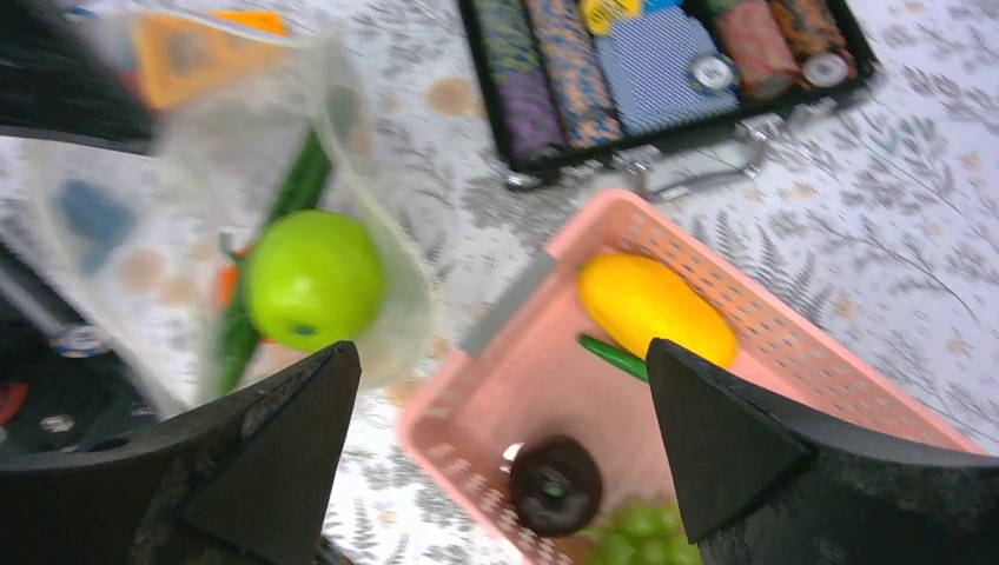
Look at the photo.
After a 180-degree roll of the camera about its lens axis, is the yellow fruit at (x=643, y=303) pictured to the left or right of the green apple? Left
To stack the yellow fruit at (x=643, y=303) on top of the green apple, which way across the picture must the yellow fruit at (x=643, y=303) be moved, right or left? Left
